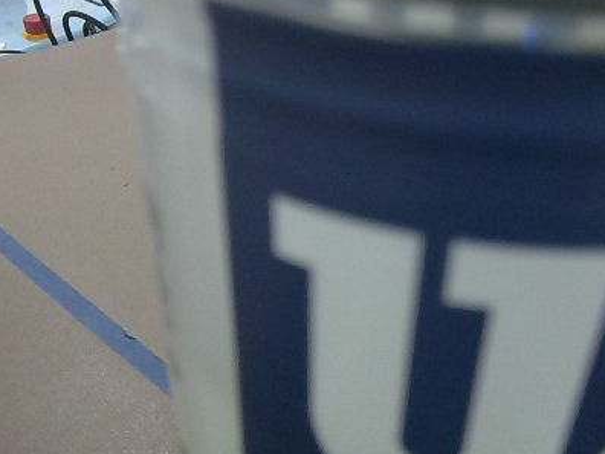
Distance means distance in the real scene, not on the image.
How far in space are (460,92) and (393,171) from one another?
22 millimetres

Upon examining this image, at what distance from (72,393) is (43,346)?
32 millimetres

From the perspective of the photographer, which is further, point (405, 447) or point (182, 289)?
point (182, 289)

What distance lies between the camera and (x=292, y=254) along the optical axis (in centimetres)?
15.7

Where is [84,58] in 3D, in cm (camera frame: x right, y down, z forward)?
(-16.9, -13.1, 54.8)

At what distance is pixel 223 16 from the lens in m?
0.168

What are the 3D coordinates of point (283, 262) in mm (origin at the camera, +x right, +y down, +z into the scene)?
(-4, 8, 158)

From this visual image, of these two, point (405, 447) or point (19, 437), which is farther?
point (19, 437)

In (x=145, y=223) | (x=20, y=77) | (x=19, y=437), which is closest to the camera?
(x=19, y=437)

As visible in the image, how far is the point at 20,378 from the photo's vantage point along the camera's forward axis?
29.2cm

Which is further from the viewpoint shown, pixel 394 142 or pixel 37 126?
pixel 37 126

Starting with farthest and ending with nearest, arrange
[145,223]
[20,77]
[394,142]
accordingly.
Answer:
[20,77], [145,223], [394,142]

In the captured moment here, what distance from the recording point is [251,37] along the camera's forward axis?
163 millimetres

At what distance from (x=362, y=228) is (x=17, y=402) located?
0.632 ft

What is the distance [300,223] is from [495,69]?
0.054 meters

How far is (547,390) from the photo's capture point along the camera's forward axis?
162mm

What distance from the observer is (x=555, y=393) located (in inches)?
6.42

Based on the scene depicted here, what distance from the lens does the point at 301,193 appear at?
0.509 ft

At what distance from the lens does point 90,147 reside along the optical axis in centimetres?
44.1

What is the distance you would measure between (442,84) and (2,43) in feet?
2.376

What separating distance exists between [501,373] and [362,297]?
0.117 ft

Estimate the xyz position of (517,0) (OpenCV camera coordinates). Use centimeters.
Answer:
(5.1, -5.4, 16.6)

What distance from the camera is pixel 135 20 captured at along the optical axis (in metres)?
0.196
